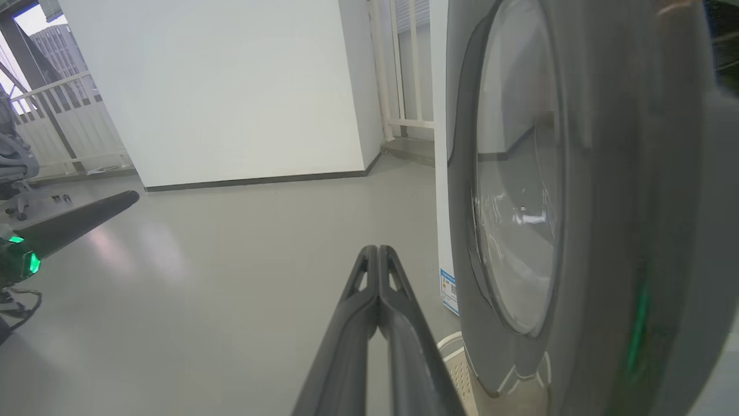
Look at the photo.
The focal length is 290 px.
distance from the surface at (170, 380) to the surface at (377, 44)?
A string stretched from the surface at (170, 380) to the surface at (377, 44) would measure 6.7 feet.
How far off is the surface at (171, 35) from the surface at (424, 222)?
The straight-line distance between the surface at (424, 222) and the surface at (171, 35) is 6.1 feet.
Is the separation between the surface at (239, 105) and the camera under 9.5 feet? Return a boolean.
true
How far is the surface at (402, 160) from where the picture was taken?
The estimated depth of the surface at (402, 160) from the camera is 6.8 feet.
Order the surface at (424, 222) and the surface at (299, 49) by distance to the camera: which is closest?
From the camera's viewpoint, the closer of the surface at (424, 222) and the surface at (299, 49) is the surface at (424, 222).
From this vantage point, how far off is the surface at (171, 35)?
The range from the camera to the surface at (171, 35) is 5.4 feet.
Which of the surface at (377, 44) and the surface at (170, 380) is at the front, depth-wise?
Of the surface at (377, 44) and the surface at (170, 380), nearest the camera position is the surface at (170, 380).
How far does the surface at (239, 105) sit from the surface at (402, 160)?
As the crow flies, the surface at (402, 160) to the surface at (239, 105) is 3.7 feet.
